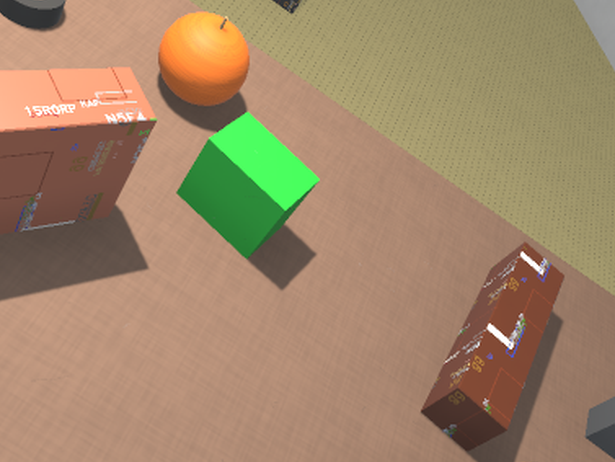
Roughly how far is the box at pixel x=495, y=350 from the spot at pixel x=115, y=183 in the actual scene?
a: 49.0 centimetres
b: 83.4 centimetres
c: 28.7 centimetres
c

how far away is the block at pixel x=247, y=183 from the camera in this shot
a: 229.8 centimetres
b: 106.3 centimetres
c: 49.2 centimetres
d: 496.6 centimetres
c

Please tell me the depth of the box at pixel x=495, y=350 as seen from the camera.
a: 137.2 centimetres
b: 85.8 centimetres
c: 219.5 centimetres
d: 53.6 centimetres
d

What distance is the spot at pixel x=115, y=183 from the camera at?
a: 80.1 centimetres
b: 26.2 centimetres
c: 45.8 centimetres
c

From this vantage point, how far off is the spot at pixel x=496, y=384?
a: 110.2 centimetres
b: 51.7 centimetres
b

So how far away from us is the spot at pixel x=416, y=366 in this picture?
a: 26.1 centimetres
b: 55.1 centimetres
b

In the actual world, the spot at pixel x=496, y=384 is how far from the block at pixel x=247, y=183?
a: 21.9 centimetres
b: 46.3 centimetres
a

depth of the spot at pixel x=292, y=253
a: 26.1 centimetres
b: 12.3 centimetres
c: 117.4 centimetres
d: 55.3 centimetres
d

